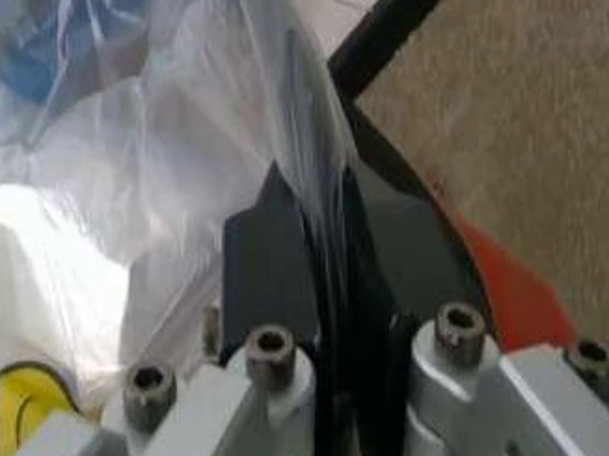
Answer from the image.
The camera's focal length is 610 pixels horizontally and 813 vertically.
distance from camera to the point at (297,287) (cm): 10
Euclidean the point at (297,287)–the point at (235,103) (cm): 6
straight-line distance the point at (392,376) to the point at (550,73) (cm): 44
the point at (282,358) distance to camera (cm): 8
